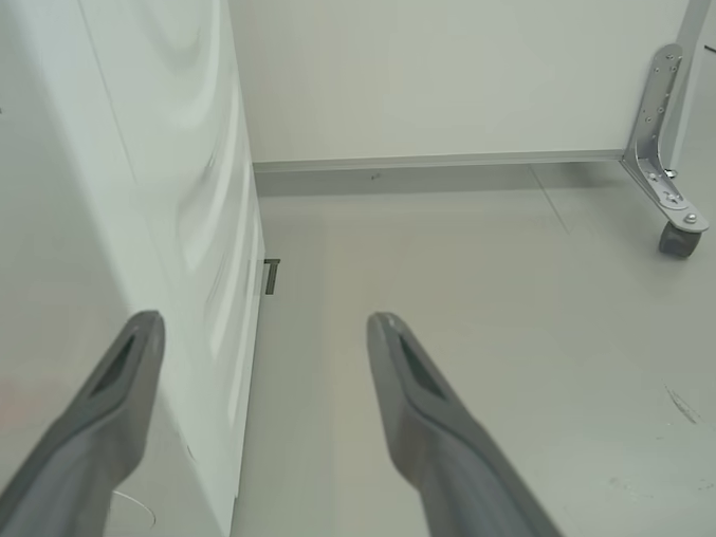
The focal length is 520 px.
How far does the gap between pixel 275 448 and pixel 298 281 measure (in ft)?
0.878

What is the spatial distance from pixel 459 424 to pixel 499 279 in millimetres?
690

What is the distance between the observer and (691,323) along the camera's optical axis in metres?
0.689

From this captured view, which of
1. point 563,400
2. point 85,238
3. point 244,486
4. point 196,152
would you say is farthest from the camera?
point 563,400

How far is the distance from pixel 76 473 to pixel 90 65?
0.202 m

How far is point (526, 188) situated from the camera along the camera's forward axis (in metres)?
0.921

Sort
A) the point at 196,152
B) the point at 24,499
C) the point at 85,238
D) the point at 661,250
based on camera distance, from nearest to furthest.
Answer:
the point at 24,499 → the point at 85,238 → the point at 196,152 → the point at 661,250

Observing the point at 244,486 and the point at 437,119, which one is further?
the point at 437,119

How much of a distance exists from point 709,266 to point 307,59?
60.1 cm

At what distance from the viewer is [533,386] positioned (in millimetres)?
610

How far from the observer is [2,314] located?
0.776 ft

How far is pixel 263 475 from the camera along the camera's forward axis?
506 mm

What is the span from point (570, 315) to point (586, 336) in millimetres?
37

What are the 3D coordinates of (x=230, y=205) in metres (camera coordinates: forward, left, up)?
(0.495, 0.124, 0.062)

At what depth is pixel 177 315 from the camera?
316 millimetres

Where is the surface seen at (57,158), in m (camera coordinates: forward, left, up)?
(0.188, 0.119, 0.045)

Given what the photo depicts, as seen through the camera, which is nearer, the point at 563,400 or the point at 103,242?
the point at 103,242

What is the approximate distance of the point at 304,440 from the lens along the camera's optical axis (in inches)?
21.26

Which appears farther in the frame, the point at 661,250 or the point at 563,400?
the point at 661,250

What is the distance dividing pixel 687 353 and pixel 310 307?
427mm

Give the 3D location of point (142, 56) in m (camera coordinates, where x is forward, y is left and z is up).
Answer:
(0.269, 0.117, 0.118)

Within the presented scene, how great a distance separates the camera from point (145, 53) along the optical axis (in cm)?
27.6

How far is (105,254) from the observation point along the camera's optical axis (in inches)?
8.73
